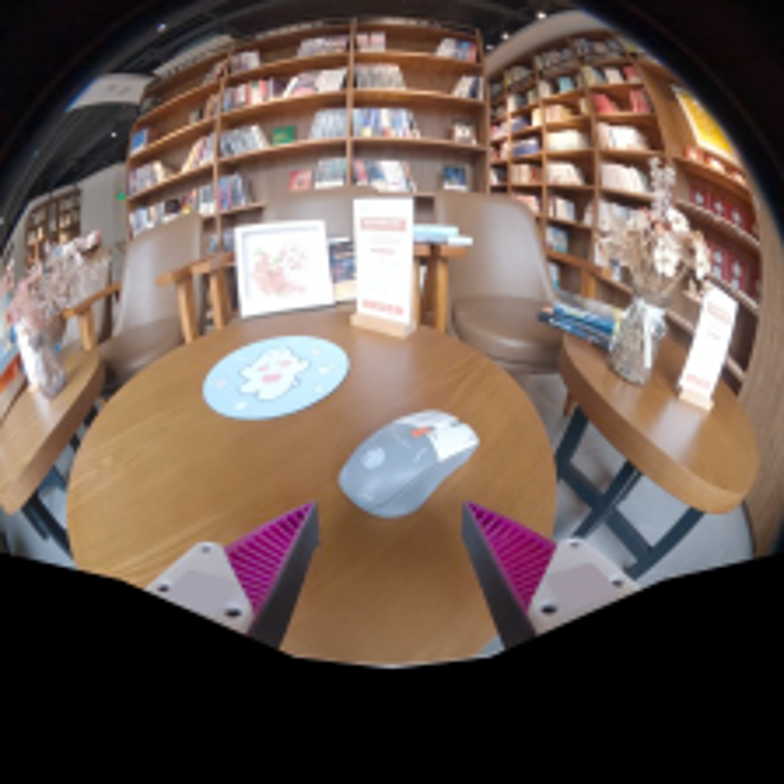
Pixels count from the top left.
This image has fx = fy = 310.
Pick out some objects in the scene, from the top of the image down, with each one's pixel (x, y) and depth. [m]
1. book: [456, 176], 1.640 m
2. book: [299, 180], 1.659 m
3. white sign stand: [383, 229], 0.411 m
4. book: [341, 253], 0.926 m
5. white picture frame: [278, 267], 0.827 m
6. brown leather chair: [498, 292], 1.067 m
7. book: [589, 334], 0.494 m
8. glass vase: [635, 348], 0.354 m
9. blue round mouse pad: [281, 376], 0.375 m
10. gray computer mouse: [404, 460], 0.221 m

